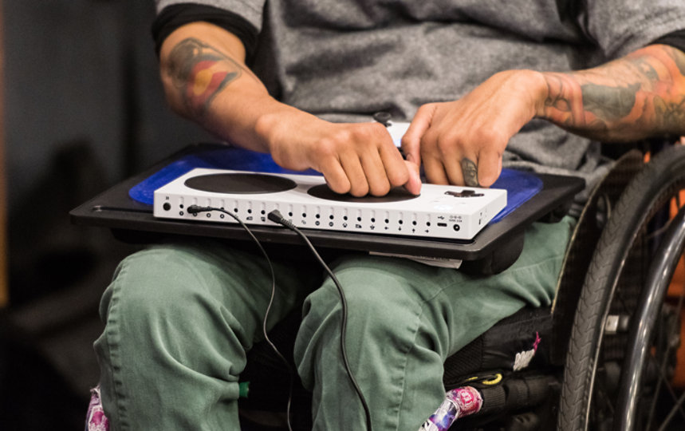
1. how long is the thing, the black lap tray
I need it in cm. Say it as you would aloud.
forty-two centimetres
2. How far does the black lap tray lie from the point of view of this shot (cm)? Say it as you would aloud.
one hundred centimetres
